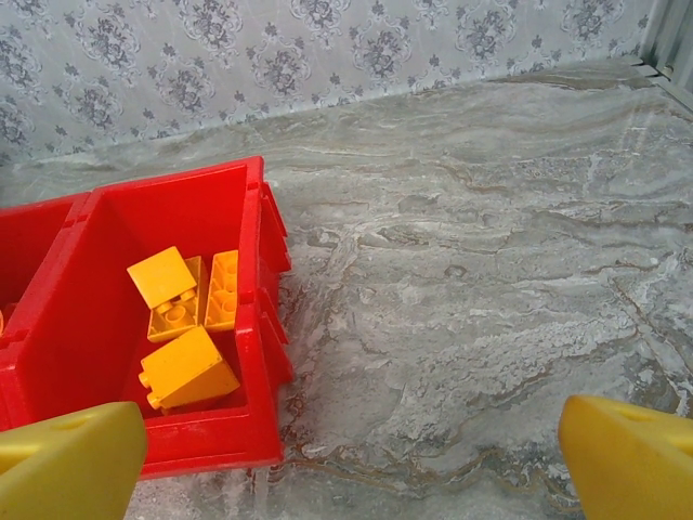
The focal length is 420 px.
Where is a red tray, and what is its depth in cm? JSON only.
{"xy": [76, 346], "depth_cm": 22.8}
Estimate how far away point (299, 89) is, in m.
0.50
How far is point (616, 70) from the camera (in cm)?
43.2
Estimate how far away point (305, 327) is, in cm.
27.7
